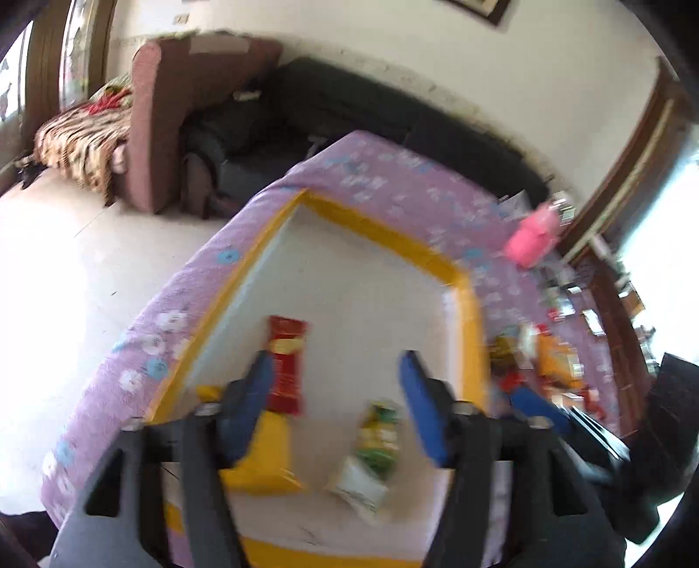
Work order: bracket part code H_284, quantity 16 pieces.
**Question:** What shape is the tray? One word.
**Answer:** Rectangular

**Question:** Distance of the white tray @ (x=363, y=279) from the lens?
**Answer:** 11.3 inches.

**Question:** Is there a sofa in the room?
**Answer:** Yes, a dark one.

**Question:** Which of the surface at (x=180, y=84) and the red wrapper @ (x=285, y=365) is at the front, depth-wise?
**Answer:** The red wrapper @ (x=285, y=365).

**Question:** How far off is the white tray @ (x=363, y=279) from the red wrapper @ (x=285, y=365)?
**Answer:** 5.3 inches.

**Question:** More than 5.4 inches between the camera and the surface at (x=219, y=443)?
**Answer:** No.

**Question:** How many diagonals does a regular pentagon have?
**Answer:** A regular pentagon has five diagonals.

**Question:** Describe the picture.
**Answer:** A gripper reaches over a yellow-edged white tray holding a few colorful packets, on a table with a purple floral cloth in a living room.

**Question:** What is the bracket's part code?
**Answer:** The bracket's part code is H_284.

